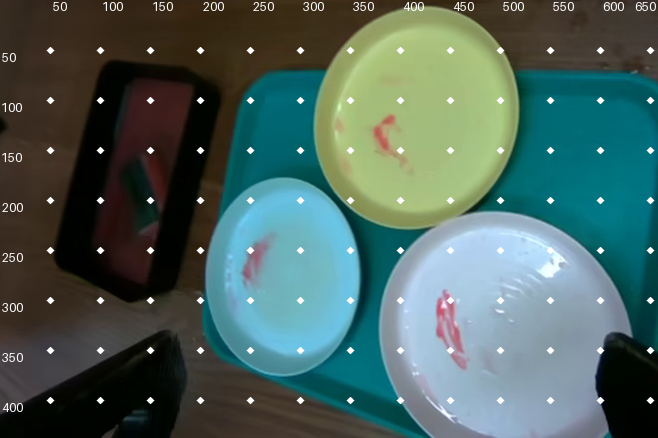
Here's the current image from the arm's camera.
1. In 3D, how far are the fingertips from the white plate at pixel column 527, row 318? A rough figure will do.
0.26 metres
